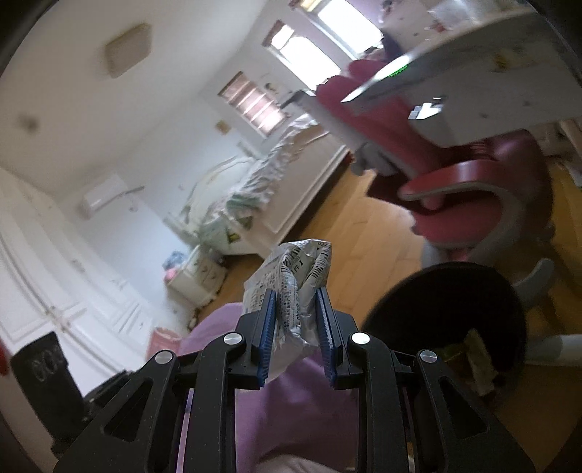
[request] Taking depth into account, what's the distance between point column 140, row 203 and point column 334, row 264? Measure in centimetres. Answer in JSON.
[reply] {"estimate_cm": 326}
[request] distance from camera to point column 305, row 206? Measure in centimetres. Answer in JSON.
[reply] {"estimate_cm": 211}
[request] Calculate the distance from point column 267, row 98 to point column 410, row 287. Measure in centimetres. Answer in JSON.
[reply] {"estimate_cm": 438}
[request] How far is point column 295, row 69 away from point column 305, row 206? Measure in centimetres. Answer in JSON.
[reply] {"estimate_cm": 277}
